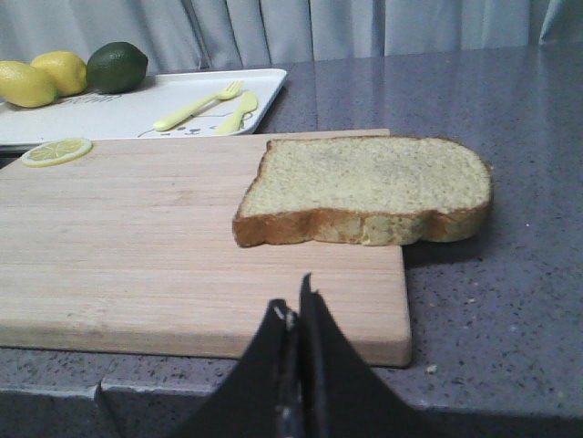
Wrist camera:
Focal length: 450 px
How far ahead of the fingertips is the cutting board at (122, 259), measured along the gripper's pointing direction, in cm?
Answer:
12.6 centimeters forward.
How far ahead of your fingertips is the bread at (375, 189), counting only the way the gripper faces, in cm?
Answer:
14.3 centimeters more.
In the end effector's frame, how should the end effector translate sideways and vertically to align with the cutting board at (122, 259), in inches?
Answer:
It's 3.8 inches to the left and 1.7 inches down.
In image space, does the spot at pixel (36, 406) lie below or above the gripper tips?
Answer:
In the image, the spot at pixel (36, 406) is below the gripper tips.
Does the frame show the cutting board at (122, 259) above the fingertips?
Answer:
Yes.
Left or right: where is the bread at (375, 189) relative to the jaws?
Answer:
Pretty sure it's right.
